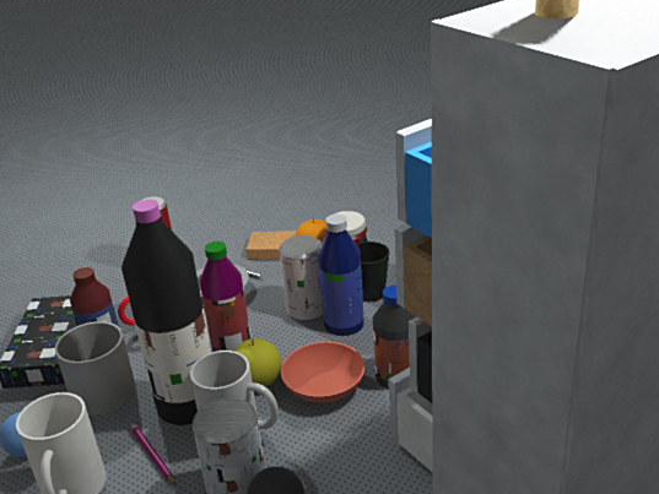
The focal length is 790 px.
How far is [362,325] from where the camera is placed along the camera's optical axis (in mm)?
1207

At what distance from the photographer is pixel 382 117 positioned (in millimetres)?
1928

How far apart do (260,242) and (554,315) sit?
2.707 ft

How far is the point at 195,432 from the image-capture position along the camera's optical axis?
890 mm

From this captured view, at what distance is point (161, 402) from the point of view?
1.044 metres

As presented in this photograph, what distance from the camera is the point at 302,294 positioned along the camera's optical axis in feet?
3.951

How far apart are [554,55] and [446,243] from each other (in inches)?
8.99

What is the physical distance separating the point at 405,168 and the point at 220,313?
0.458 meters

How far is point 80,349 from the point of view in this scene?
3.680ft

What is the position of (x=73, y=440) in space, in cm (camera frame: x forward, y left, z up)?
(90.6, 29.4, -22.3)

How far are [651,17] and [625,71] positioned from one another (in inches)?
4.64

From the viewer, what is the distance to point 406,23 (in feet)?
8.538

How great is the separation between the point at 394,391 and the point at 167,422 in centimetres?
32.4

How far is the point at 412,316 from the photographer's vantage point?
3.424 feet

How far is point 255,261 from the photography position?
1.396m

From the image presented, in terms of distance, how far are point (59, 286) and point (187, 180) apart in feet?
1.380

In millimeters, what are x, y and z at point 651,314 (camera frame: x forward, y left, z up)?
(688, -281, -59)

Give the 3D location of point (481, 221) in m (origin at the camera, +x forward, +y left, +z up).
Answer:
(0.678, -0.131, 0.022)
